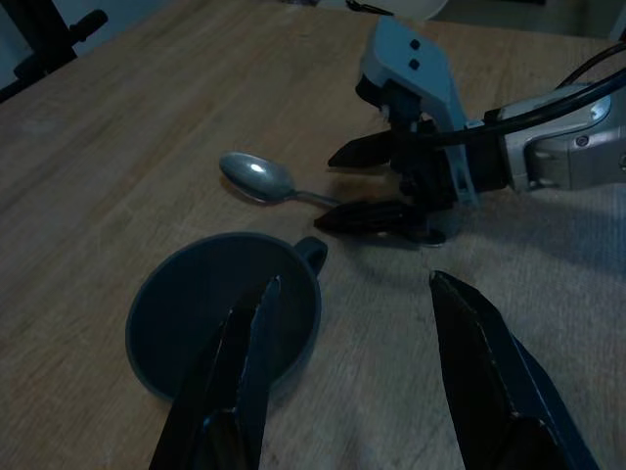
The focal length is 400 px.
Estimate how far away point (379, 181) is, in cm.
33.5
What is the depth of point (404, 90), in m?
0.21
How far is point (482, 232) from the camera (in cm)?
29.1
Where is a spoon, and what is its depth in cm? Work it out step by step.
Pixel: (264, 180)
Opposite edges: (272, 202), (284, 167)
Apparent size = √((284 - 272)² + (202 - 167)²) = 37 px
Real size ≈ 3.1 cm
Depth = focal length · real size / apparent size = 400 · 3.1 / 37 = 33.5 cm
